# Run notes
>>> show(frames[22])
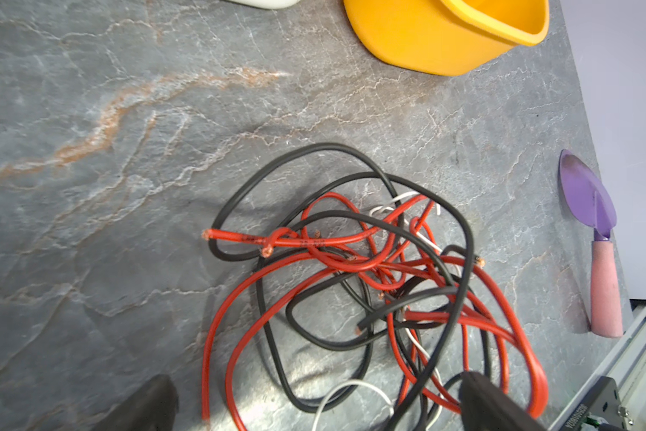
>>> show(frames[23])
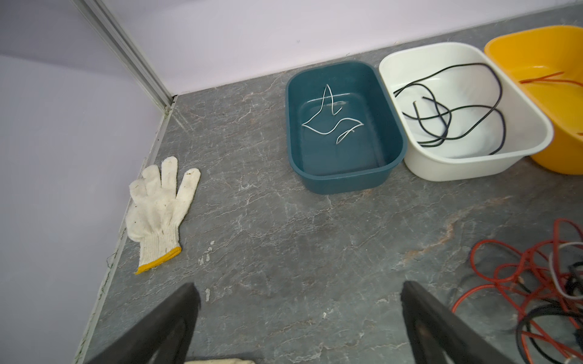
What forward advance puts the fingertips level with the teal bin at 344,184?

around 0.189 m

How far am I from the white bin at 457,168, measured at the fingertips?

around 0.274 m

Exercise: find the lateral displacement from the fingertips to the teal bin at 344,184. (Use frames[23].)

right: 0.071 m

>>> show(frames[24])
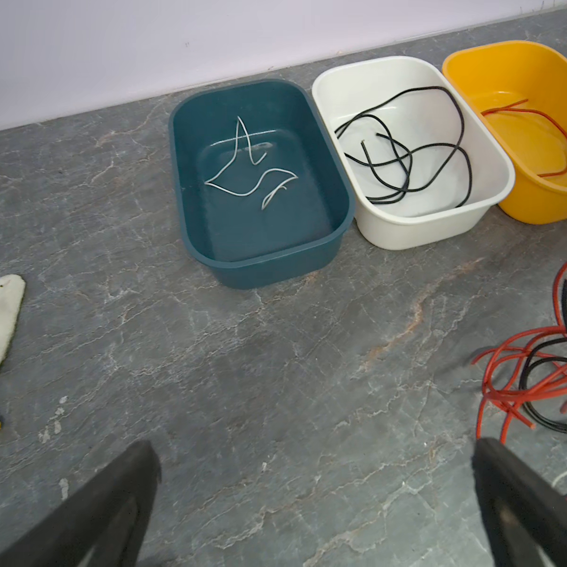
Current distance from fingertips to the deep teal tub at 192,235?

around 0.250 m

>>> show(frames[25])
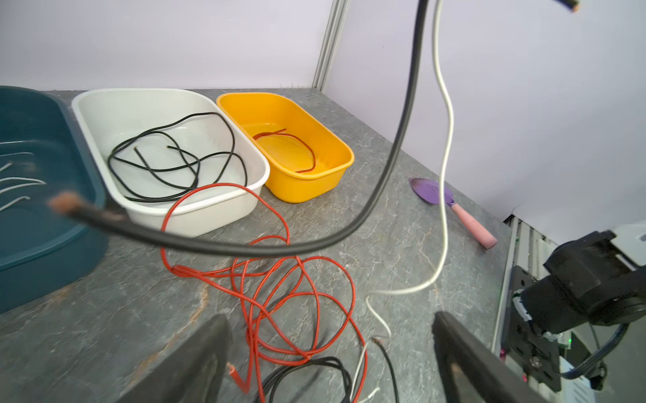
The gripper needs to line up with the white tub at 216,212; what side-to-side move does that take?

left: 0.122 m

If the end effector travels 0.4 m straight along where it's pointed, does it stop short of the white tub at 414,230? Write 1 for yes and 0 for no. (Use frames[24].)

0

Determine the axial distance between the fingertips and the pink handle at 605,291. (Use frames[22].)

around 0.192 m

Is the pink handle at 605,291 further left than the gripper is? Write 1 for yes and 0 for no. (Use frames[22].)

0

